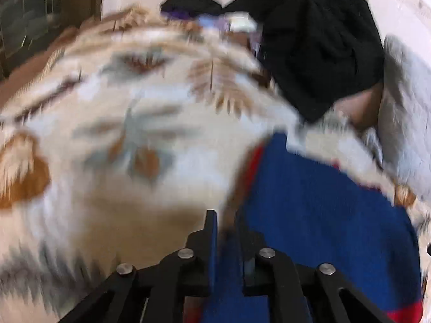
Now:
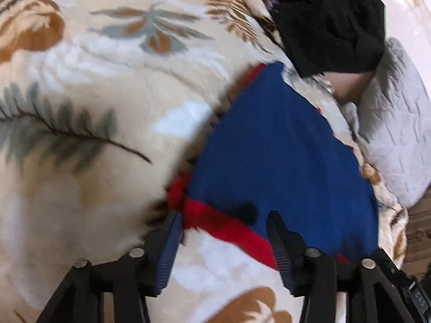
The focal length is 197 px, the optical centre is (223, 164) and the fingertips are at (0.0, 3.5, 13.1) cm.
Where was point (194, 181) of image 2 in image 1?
[206, 316]
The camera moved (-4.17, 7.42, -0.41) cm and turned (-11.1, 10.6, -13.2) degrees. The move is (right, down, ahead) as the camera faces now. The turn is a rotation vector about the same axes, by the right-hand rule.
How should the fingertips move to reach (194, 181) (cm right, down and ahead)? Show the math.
In image 1: (206, 316)
Lens distortion: too large to triangulate
Depth ≈ 13.7 cm
Right of the camera = (x − centre x) × depth / focal length = (194 − 223) × 13.7 / 197 = -2.0 cm
Down from the camera = (y − centre y) × depth / focal length = (181 − 164) × 13.7 / 197 = 1.2 cm
Offset = (right, down, depth) − fingertips = (-2.0, 1.2, 13.7) − (0.0, 3.5, 13.1) = (-2.0, -2.3, 0.6) cm
Between the fingers? no
